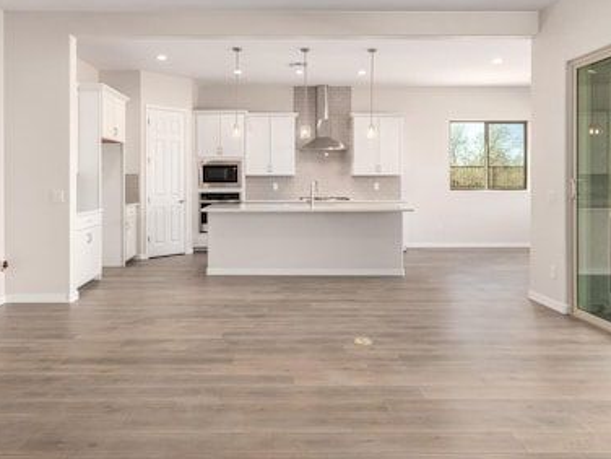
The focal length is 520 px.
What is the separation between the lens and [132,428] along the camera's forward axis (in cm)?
259

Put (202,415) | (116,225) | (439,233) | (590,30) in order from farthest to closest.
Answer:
(439,233), (116,225), (590,30), (202,415)

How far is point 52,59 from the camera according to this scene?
4.91 m

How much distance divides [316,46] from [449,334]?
3920mm

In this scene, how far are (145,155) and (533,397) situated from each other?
20.8 ft

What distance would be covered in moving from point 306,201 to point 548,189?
454 cm

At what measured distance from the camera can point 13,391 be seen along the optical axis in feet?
9.83

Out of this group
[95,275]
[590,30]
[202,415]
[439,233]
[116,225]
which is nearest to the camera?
[202,415]

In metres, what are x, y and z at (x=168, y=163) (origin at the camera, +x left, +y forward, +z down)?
(2.23, 8.20, -1.07)

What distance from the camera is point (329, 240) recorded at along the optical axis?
6796 mm

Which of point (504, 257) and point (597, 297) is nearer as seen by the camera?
point (597, 297)

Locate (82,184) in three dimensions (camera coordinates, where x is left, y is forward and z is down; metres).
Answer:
(2.66, 5.99, -0.54)

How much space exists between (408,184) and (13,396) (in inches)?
302

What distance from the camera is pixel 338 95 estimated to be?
9.12 metres

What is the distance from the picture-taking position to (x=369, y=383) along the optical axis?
323 centimetres

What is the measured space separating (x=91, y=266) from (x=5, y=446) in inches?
153

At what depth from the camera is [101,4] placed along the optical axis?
467cm

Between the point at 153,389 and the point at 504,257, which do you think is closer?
the point at 153,389

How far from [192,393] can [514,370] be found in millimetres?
2043

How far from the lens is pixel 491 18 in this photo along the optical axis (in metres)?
5.13

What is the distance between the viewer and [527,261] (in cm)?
800

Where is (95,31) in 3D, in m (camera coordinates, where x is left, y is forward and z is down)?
(2.11, 4.92, -1.98)

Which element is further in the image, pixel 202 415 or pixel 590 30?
pixel 590 30
